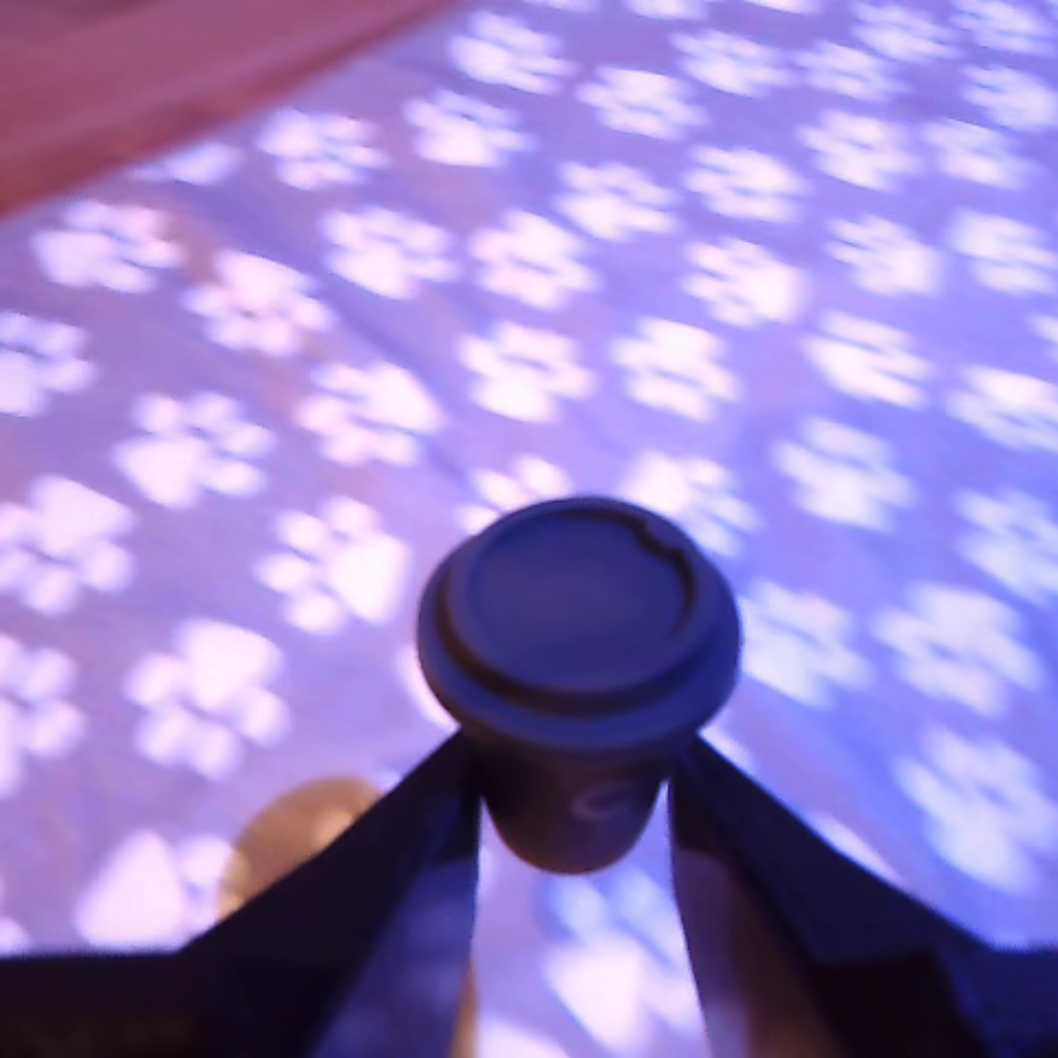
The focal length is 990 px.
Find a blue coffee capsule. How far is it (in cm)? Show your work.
Position in the image: (576, 664)
Edges: (466, 732), (735, 606)
Size in pixels = √((735 − 466)² + (732 − 606)²) = 297 px
Physical size ≈ 3.1 cm
Depth = focal length × physical size / size in pixels = 990 × 3.1 / 297 = 10.3 cm
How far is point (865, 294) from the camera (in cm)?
29.3
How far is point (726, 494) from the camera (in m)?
0.253
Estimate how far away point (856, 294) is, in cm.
29.2
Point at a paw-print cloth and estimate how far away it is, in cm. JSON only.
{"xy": [920, 331], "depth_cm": 28.8}
